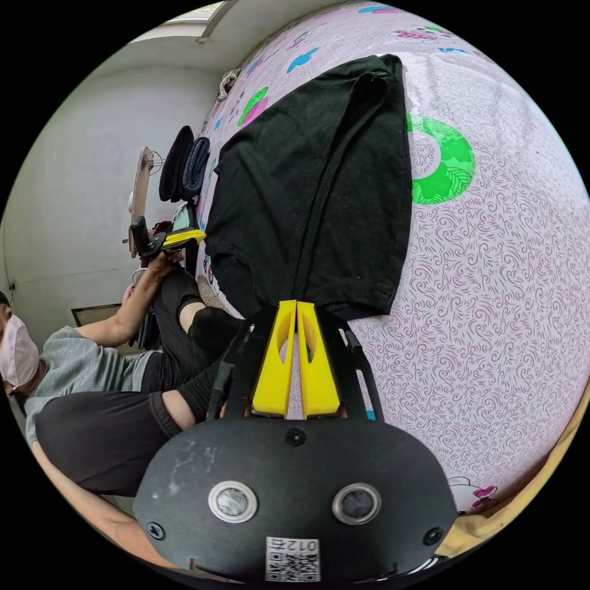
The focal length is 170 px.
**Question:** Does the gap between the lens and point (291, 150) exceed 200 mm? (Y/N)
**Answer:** Y

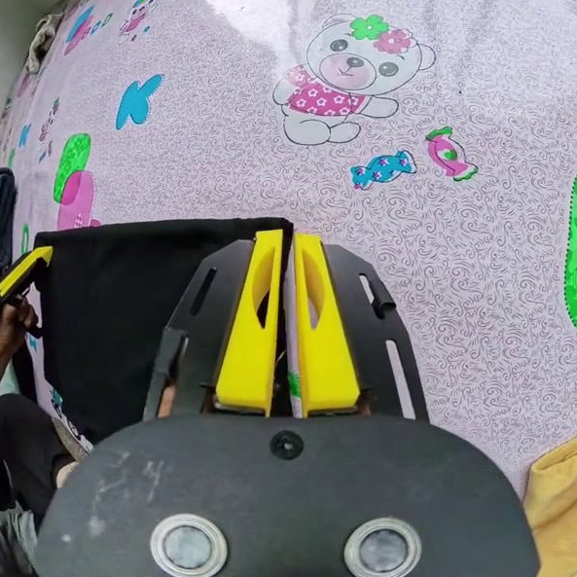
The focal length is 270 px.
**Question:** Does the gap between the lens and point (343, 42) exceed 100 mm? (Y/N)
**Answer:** Y

